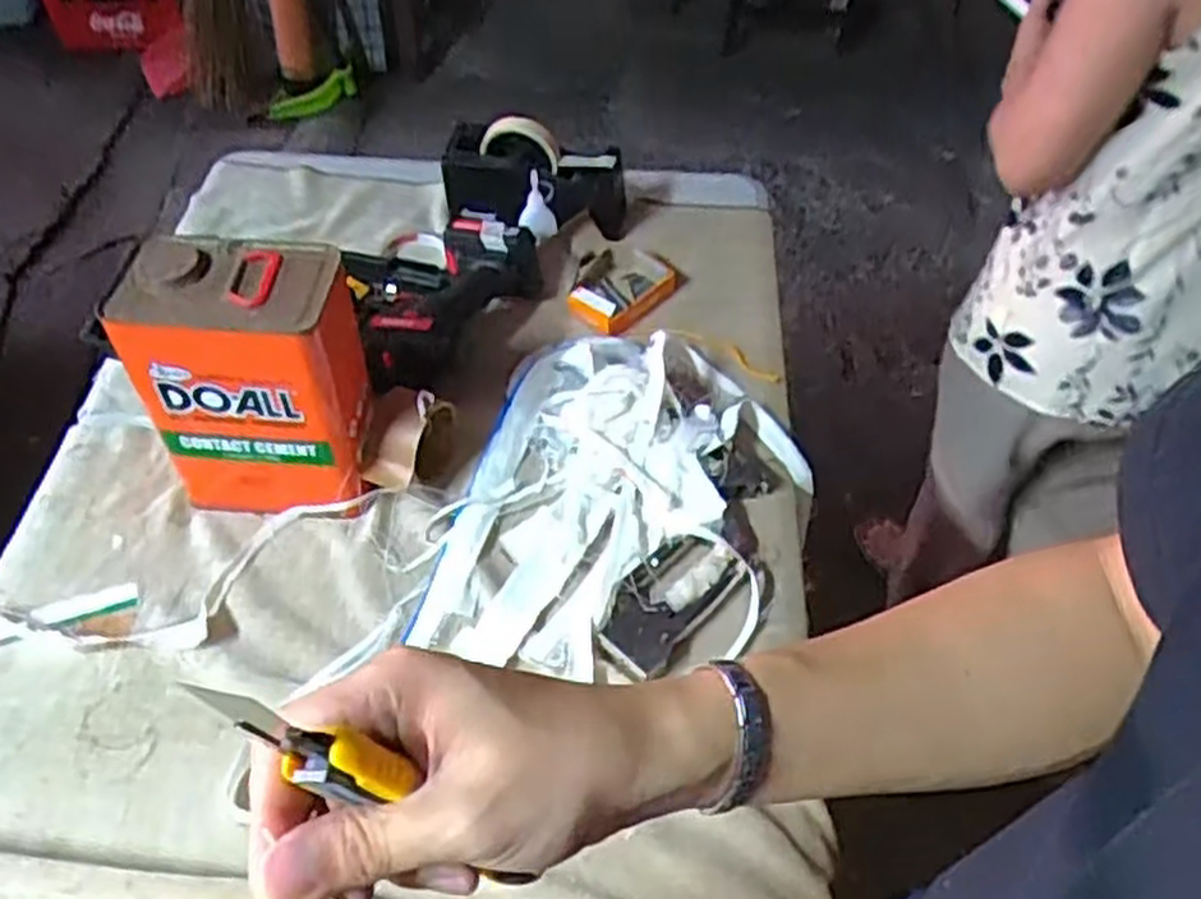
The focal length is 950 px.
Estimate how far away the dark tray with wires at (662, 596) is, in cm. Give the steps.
Endpoints: (723, 538), (612, 663)
Real size ≈ 13.9 cm
Size in the image = √((723 − 612)² + (663 − 538)²) = 167 px
Depth = focal length × real size / size in the image = 950 × 13.9 / 167 = 79.1 cm
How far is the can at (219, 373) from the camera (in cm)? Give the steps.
Endpoints: (235, 240), (235, 511)
Real size ≈ 23.1 cm
Size in the image = 511 − 240 = 271 px
Depth = focal length × real size / size in the image = 950 × 23.1 / 271 = 81.0 cm
